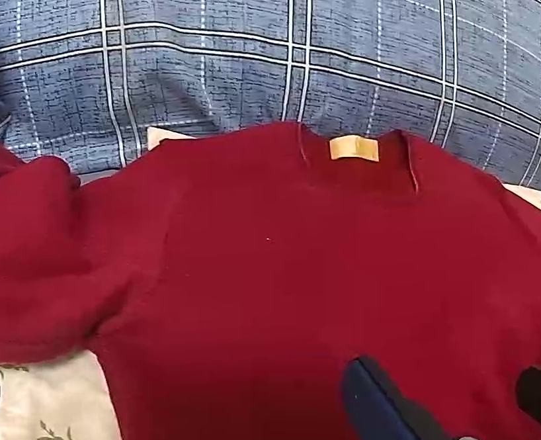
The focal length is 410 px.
- What depth does the camera see the point at <491, 224> at? Report lengths in mm.
= 301
- Report the point-to-point distance between the point at <151, 360> and the point at <272, 280>. Report lengths in mm.
= 74
- Work out how far the point at <480, 350> is from the point at <305, 293>. Report lengths in mm.
= 107
- From this vantage point, how far off is the point at <223, 249>? Report lengths in mm.
= 213
